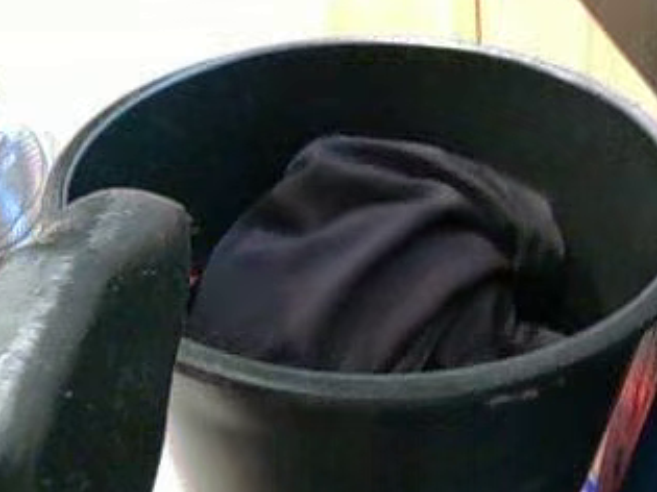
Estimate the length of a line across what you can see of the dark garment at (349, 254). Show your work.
Real span ≈ 20.2 cm
Edges: (218, 246), (562, 267)
Apparent span = √((562 - 218)² + (267 - 246)²) = 345 px
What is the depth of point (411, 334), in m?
0.42
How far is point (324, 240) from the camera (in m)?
0.46
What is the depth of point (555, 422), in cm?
33.6
